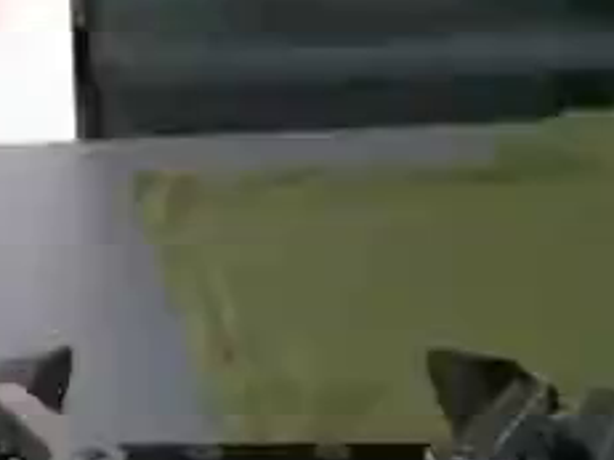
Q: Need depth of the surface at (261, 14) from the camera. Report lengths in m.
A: Roughly 1.409 metres.
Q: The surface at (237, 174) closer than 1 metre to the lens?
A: Yes.
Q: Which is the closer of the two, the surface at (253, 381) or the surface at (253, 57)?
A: The surface at (253, 381).
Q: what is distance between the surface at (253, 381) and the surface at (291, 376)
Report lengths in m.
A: Roughly 0.016 metres.
